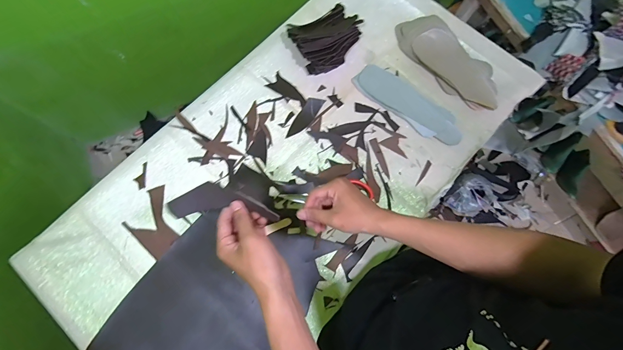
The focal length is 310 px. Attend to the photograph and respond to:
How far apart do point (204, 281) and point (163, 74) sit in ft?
3.167

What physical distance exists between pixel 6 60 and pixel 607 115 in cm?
174.2

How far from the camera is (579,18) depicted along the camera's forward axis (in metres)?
0.945

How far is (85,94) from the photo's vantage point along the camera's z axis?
3.716ft

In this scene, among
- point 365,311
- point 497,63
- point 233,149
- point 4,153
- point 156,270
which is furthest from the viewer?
point 4,153

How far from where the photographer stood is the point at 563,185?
1.250m

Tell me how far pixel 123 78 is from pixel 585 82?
60.13 inches

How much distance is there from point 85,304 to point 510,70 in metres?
1.133

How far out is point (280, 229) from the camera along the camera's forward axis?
686 millimetres

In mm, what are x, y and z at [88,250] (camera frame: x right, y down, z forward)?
(-476, 160, 646)

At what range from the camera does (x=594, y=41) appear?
90.2 centimetres

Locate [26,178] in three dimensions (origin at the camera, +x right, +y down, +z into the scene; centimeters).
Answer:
(-91.5, 1.2, 95.5)

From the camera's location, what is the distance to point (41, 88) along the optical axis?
1.008 metres

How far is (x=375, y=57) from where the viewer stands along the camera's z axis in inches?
32.35

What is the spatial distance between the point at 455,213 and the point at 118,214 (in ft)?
4.323

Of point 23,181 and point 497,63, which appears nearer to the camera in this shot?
point 497,63

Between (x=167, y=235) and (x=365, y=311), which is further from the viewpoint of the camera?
(x=167, y=235)

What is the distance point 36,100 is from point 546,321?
1.437m

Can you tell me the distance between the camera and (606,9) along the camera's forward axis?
0.954 meters

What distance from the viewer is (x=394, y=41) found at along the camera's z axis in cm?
83.0

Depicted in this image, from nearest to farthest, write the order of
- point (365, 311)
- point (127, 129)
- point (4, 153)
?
1. point (365, 311)
2. point (4, 153)
3. point (127, 129)

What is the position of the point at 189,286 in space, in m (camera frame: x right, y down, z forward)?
(-0.259, 0.236, 0.654)

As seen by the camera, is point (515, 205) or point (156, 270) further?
point (515, 205)
